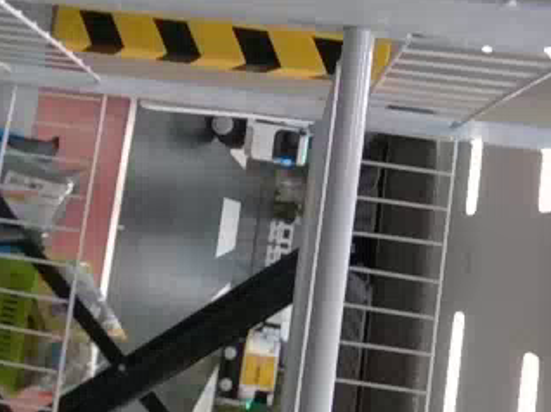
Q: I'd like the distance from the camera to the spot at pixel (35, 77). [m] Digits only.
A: 0.532
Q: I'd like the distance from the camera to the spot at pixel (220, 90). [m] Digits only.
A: 0.523
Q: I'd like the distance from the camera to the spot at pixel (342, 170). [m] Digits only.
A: 0.259
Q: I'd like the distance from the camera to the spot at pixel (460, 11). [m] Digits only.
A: 0.261
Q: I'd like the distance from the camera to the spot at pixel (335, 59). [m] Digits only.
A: 1.548
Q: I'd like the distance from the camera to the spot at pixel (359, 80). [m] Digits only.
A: 0.261
